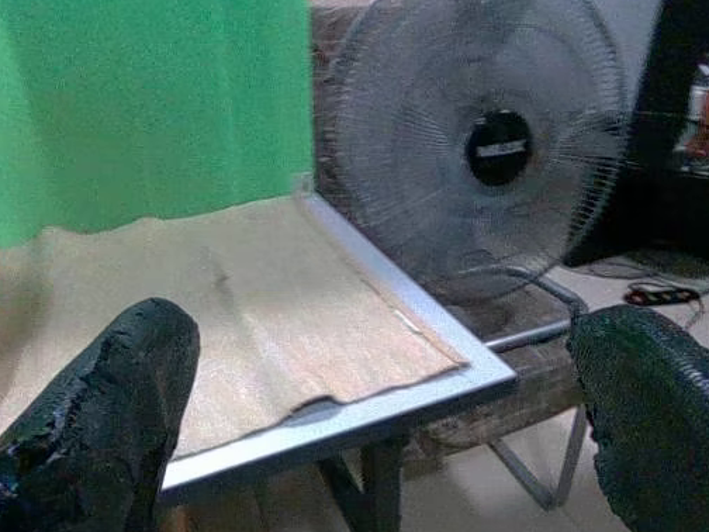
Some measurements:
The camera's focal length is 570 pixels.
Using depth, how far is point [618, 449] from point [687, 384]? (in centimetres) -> about 2.0 cm
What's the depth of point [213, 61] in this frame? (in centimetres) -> about 52.6 cm
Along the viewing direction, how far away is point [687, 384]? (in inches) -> about 2.8 in
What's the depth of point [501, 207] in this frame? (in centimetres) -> about 75.9 cm
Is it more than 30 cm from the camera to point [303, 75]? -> yes
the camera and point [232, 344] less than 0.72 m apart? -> yes
